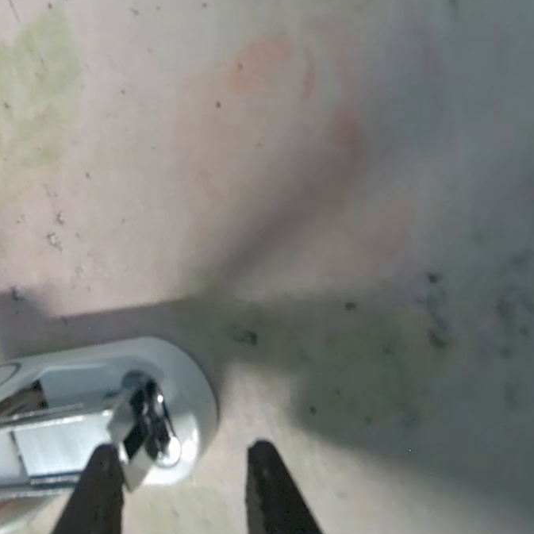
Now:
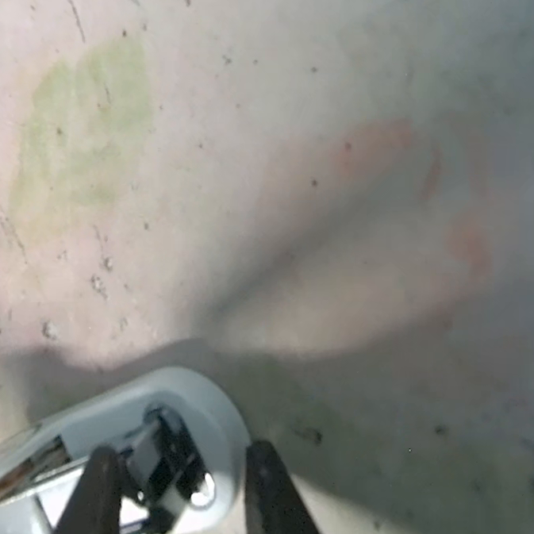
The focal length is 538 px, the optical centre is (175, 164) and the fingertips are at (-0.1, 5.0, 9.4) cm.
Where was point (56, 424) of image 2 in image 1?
[33, 370]
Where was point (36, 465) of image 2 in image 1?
[13, 403]
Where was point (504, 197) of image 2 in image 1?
[366, 83]
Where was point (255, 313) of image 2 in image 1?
[186, 235]
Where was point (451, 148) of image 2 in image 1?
[320, 50]
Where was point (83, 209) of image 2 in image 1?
[34, 172]
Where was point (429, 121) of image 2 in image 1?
[299, 30]
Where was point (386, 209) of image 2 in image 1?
[277, 115]
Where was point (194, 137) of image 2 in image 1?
[117, 86]
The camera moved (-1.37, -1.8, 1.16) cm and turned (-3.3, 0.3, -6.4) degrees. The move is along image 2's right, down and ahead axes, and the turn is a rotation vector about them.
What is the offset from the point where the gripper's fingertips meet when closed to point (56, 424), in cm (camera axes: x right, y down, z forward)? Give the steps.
Match in image 1: (33, 370)
Lens distortion: small
Corrected for the turn = (33, 370) rotated by (3.3, -0.3, 6.4) degrees = (13, 319)
Shift in y = 319 - 424 = -105 px
Pixels from centre = 319 - 164 = 155 px
Depth = (focal length * move down - pixels from centre * move ahead) / shift = (538 * (-1.8) - 155 * 1.16) / (-105) = (-968.4 - 179.8) / (-105) = -1148.2 / (-105) = 10.9 cm
Right of the camera ≈ -2.5 cm
Down from the camera ≈ 5.0 cm
From the fingertips = (right, down, depth) - fingertips = (-2.5, 5.0, 10.9) - (-0.1, 5.0, 9.4) = (-2.4, 0.0, 1.5) cm
If I closed now, would that point be between the fingertips? maybe
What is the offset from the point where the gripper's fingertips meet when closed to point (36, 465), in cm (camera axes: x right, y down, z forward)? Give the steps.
Match in image 1: (13, 403)
Lens distortion: small
Corrected for the turn = (13, 403) rotated by (3.3, -0.3, 6.4) degrees = (-10, 348)
Shift in y = 348 - 465 = -117 px
Pixels from centre = 348 - 164 = 184 px
Depth = (focal length * move down - pixels from centre * move ahead) / shift = (538 * (-1.8) - 184 * 1.16) / (-117) = (-968.4 - 213.44) / (-117) = -1181.84 / (-117) = 10.1 cm
Right of the camera ≈ -2.6 cm
Down from the camera ≈ 5.3 cm
From the fingertips = (right, down, depth) - fingertips = (-2.6, 5.3, 10.1) - (-0.1, 5.0, 9.4) = (-2.5, 0.3, 0.7) cm
If I closed now, would that point be between the fingertips? maybe
